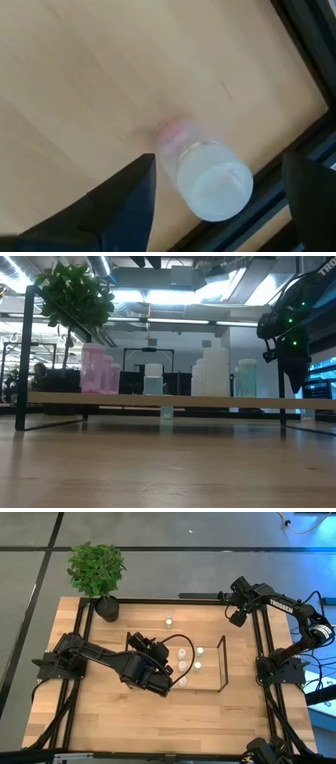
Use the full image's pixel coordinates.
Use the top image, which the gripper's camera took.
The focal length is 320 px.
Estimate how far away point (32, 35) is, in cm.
15.4
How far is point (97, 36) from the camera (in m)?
0.163
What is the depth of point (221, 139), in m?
0.202
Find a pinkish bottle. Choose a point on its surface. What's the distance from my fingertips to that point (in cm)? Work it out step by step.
Where the fingertips would meet: pixel (217, 174), depth ≈ 10.9 cm
Pinkish bottle: pixel (203, 178), depth ≈ 13.8 cm
Ahead = object depth − fingertip depth = 13.8 − 10.9 = 2.9 cm
Right of the fingertips ≈ -0.3 cm
Down from the fingertips ≈ 0.7 cm
Distance = √(ahead² + right² + down²) = √(2.9² + (-0.3)² + 0.7²) = 3.0 cm
